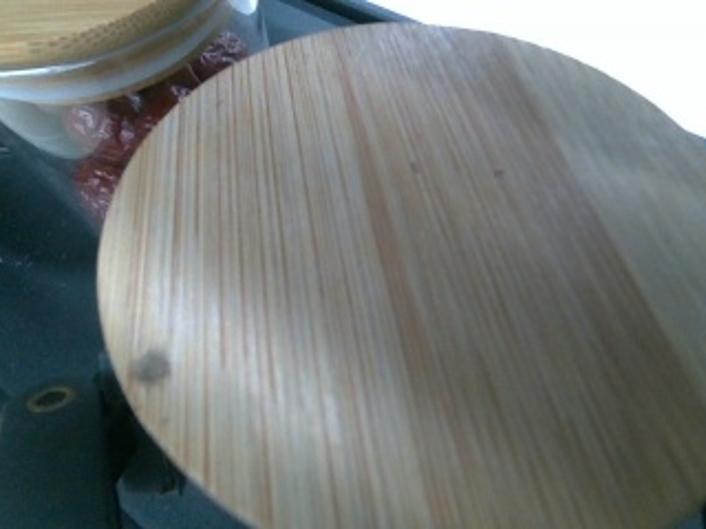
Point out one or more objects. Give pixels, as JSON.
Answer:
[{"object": "lid", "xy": [437, 287]}]

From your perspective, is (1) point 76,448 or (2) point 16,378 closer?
(1) point 76,448

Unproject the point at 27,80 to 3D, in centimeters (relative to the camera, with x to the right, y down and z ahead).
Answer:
(-5.1, -2.9, 7.3)

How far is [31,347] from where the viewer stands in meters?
0.136

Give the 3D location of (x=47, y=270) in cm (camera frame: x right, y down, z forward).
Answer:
(-9.7, 0.2, 14.8)

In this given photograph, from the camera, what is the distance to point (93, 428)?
64mm

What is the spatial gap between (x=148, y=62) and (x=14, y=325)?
4.16 inches

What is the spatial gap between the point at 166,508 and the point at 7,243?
0.346 ft

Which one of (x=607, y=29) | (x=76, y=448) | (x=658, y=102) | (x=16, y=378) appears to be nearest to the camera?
(x=76, y=448)

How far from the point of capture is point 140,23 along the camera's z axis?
7.1 cm

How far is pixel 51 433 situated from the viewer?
6.3 centimetres

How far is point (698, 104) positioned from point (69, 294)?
242 mm

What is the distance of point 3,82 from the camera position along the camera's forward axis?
0.073 meters

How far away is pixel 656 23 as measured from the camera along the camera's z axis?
0.217m

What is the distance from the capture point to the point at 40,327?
5.48 inches

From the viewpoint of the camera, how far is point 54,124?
90mm

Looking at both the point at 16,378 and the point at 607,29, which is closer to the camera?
the point at 16,378
